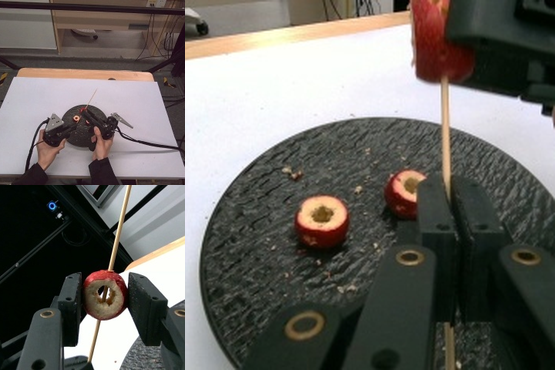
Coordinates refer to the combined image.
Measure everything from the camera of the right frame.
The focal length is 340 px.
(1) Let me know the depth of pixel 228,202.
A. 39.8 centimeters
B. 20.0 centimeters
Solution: B. 20.0 centimeters
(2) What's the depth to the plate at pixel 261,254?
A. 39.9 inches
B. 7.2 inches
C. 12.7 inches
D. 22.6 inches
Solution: B. 7.2 inches
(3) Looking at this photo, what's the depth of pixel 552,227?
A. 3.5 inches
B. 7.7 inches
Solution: B. 7.7 inches
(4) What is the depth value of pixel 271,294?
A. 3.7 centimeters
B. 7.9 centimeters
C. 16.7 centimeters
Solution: C. 16.7 centimeters
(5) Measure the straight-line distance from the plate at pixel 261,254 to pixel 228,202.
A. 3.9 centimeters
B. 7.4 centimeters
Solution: A. 3.9 centimeters
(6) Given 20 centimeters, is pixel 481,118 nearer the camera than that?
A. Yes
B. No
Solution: B. No
